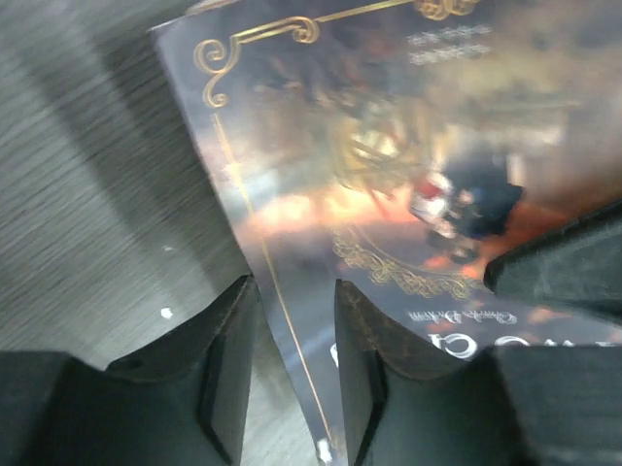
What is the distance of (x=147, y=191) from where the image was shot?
0.168 m

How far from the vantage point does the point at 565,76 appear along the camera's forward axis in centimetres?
11.4

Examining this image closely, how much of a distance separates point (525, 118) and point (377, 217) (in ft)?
0.175

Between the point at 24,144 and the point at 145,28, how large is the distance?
60 mm

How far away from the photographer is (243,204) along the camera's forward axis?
155 mm

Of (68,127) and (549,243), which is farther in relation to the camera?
(68,127)

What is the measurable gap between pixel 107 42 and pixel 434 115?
118mm

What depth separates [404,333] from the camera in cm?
9.3

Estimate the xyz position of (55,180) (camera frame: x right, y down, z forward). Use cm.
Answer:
(-9.2, -1.9, 14.8)

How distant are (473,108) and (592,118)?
3.2 centimetres

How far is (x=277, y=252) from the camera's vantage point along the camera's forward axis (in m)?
0.162

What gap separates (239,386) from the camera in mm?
110

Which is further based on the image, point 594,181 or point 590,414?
point 594,181

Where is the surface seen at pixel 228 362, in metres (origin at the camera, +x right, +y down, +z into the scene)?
(-0.018, 0.029, 0.093)

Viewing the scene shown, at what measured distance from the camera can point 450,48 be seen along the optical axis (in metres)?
0.116

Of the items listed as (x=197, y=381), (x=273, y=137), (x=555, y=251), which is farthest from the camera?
(x=273, y=137)

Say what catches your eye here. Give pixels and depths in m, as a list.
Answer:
- cover (356, 193): 0.143 m

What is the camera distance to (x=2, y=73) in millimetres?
133
